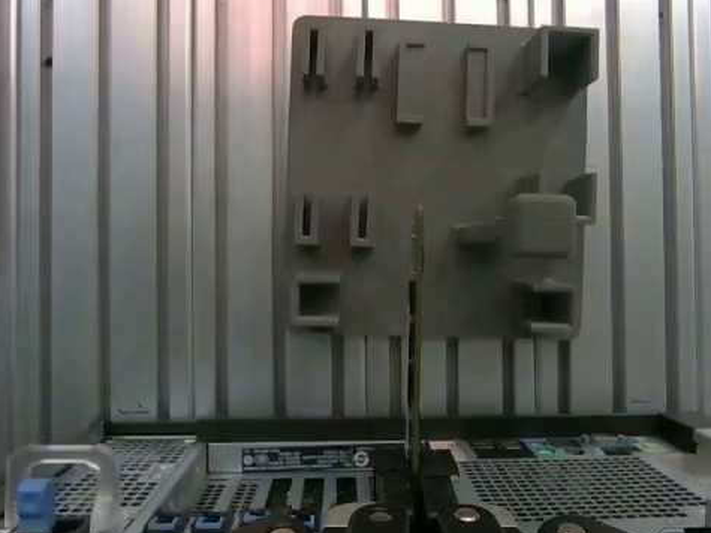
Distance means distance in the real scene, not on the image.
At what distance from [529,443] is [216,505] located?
0.650 feet

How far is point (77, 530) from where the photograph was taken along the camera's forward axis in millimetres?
258

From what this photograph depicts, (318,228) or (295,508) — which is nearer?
(295,508)

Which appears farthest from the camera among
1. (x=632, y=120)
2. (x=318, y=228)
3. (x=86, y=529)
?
(x=632, y=120)

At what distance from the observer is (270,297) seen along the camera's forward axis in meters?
0.409

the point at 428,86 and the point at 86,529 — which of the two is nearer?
the point at 86,529

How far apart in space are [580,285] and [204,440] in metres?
0.275

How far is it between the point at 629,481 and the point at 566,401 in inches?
3.90

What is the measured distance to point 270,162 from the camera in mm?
409

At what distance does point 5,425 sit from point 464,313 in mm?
319

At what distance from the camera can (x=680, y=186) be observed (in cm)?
41.5

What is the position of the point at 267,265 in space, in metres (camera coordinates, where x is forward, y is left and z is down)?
(0.409, 0.060, -0.001)

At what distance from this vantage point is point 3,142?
40.5cm

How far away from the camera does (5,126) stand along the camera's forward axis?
40.5cm

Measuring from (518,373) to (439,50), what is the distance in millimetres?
231

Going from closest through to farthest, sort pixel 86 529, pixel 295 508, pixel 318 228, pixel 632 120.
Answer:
pixel 86 529
pixel 295 508
pixel 318 228
pixel 632 120

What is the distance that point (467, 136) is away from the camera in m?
0.405

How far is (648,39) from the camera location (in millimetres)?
415

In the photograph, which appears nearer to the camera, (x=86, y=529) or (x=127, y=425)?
(x=86, y=529)

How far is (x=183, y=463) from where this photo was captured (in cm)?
35.1

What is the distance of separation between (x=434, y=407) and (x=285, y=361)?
4.24 inches

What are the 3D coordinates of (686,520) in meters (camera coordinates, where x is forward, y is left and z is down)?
(0.266, -0.150, 0.115)

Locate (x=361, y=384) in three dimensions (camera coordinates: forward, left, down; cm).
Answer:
(41.1, -0.4, 8.1)
